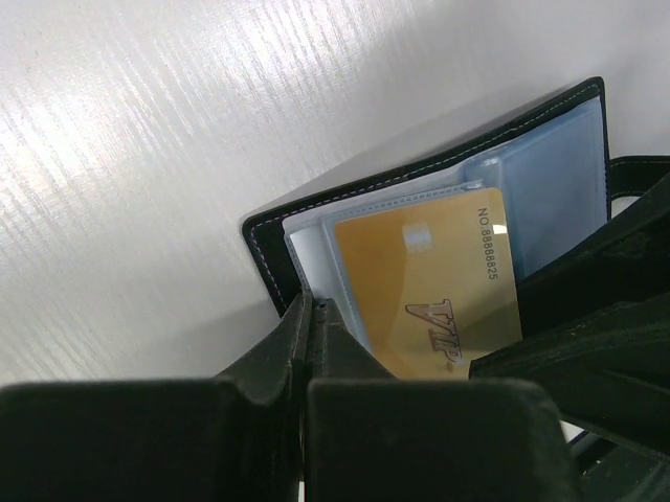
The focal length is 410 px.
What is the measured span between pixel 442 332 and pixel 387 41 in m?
0.10

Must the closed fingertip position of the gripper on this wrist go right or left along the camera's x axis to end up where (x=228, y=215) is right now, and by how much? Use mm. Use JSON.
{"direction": "left", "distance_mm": 30}

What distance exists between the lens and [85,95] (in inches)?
4.50

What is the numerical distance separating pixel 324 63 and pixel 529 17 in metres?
0.09

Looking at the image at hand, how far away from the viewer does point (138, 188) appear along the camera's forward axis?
125 mm

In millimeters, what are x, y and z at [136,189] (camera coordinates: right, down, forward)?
(-61, -20, 124)

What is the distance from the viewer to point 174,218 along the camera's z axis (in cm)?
13.0

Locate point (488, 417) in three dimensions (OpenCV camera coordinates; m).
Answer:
(0.012, 0.012, 0.031)

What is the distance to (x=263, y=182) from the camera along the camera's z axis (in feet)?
0.45

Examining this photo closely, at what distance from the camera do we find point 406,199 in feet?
0.43

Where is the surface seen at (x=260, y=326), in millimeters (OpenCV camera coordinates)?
(-28, 26, 149)

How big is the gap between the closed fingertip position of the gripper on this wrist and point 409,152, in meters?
0.07

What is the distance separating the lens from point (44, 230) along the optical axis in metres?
0.12

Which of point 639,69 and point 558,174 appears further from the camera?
point 639,69

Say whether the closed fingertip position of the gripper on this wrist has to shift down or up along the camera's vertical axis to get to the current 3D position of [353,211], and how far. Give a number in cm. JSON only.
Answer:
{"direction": "up", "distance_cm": 3.3}

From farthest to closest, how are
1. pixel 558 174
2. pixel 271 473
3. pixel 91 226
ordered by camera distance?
pixel 558 174 > pixel 91 226 > pixel 271 473

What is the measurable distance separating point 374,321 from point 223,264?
0.06 meters

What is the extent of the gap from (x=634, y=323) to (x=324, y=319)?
0.258ft

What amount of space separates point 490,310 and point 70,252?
0.13m

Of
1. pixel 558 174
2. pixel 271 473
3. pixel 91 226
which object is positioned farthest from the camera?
pixel 558 174

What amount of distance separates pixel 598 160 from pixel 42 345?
0.20 m

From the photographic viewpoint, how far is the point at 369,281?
0.464 ft

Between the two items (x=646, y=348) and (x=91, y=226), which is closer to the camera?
(x=646, y=348)

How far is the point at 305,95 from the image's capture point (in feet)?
0.45

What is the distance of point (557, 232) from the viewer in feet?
0.49

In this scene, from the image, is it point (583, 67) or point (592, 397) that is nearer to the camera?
point (592, 397)

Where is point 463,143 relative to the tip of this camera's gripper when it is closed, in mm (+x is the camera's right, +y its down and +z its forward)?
(53, -61, 3)
